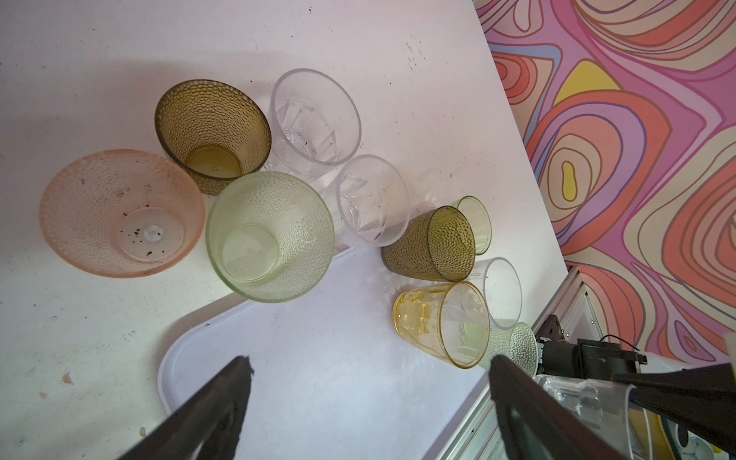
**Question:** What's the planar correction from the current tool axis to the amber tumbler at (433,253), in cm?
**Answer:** 6.7 centimeters right, 5.3 centimeters down

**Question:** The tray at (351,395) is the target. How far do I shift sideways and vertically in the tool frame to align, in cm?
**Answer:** 1.8 centimeters left, 19.8 centimeters down

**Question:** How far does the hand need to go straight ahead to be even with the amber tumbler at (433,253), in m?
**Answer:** approx. 0.161 meters

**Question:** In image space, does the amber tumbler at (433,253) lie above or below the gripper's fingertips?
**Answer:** above

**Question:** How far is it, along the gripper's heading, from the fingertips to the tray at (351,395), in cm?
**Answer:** approx. 11.6 centimeters

